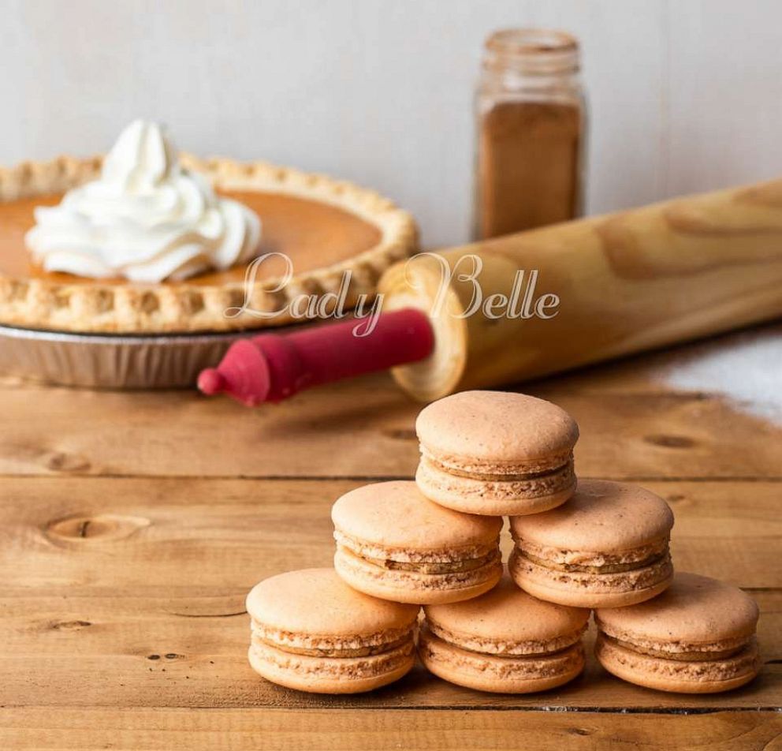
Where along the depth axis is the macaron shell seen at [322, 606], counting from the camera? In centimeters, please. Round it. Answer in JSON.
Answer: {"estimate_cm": 52}
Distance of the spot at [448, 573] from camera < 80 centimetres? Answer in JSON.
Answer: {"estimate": true}
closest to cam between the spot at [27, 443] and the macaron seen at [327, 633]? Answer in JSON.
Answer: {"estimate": "macaron seen at [327, 633]"}
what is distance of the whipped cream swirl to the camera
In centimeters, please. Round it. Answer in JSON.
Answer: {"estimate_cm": 74}
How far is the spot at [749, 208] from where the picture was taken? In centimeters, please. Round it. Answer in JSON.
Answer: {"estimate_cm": 79}
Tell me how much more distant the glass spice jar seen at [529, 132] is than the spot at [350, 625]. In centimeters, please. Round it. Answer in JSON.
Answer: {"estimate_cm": 30}
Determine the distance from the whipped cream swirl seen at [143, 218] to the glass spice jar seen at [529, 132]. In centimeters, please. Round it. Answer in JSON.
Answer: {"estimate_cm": 18}
